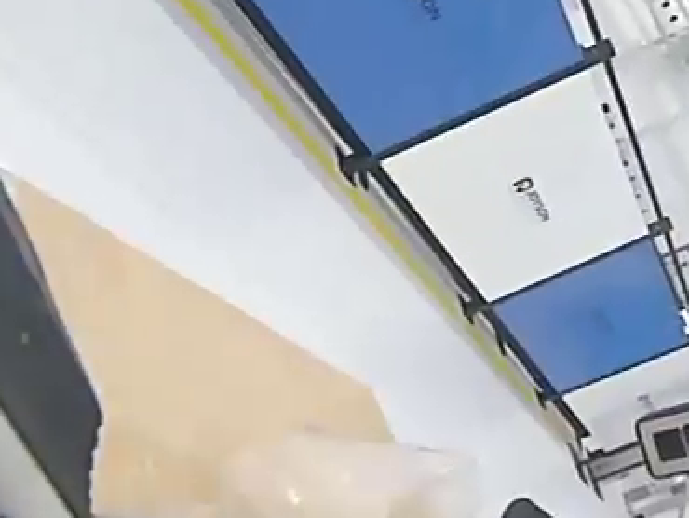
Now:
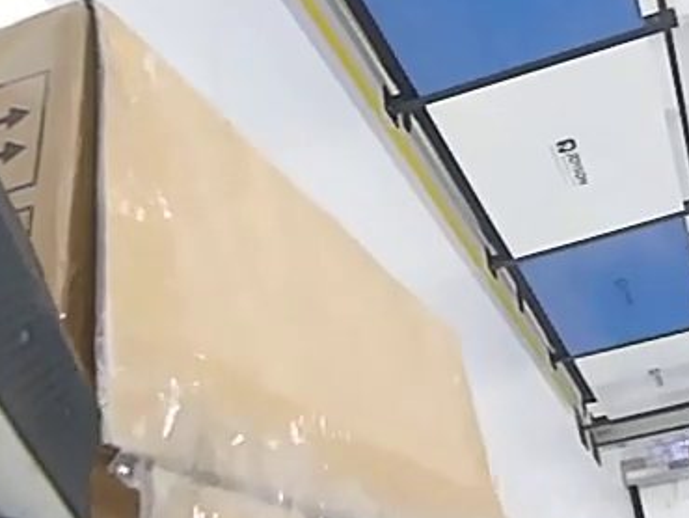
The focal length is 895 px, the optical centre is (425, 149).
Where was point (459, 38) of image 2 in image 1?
[404, 92]
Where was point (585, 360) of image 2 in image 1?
[573, 395]
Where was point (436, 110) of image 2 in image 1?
[391, 166]
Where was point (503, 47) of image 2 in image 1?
[448, 95]
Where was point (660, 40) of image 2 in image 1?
[600, 70]
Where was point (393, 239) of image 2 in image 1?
[364, 297]
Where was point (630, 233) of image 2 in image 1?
[599, 263]
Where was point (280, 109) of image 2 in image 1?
[234, 182]
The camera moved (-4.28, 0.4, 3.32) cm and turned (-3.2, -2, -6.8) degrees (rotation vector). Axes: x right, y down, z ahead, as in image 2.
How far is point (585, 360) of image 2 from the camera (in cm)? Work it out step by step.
In image 1: (573, 395)
Lens distortion: small
Without the rotation = (573, 395) rotated by (3.2, 2, 6.8) degrees = (576, 361)
Disparity in x = 576 − 585 = -9 px, too small to triangulate
Depth by eye ≈ 607.5 cm
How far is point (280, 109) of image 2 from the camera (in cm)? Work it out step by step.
In image 1: (234, 182)
Lens distortion: small
Without the rotation = (234, 182) rotated by (3.2, 2, 6.8) degrees = (267, 111)
Disparity in x = 267 − 280 = -13 px
Pixels from centre = 267 − 425 = -158 px
Depth = (focal length × move right − pixels from centre × move ahead) ÷ disparity = (895 × (-4.28) − (-158) × 3.32) ÷ (-13) = (-3830.6 − (-524.56)) ÷ (-13) = -3306.04 ÷ (-13) = 254.3 cm
